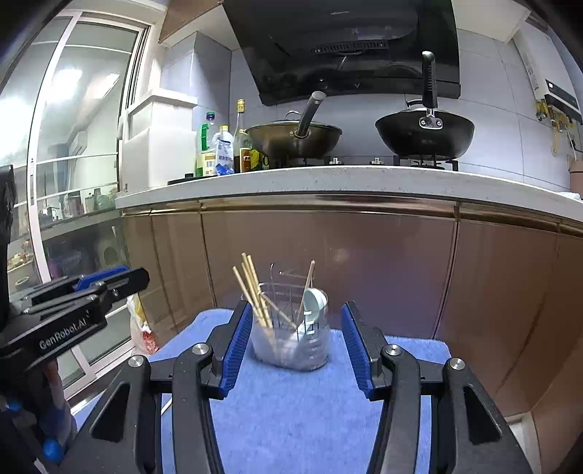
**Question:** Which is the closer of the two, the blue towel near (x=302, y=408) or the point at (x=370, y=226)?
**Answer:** blue towel near (x=302, y=408)

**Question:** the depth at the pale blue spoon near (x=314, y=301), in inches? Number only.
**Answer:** 12.8

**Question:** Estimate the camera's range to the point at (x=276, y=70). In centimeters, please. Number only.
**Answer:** 72.4

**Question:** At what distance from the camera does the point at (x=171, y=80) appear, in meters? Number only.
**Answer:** 0.737

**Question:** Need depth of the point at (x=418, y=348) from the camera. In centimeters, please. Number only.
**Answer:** 37.1

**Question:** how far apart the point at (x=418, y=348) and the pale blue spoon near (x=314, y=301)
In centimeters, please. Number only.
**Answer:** 25.4

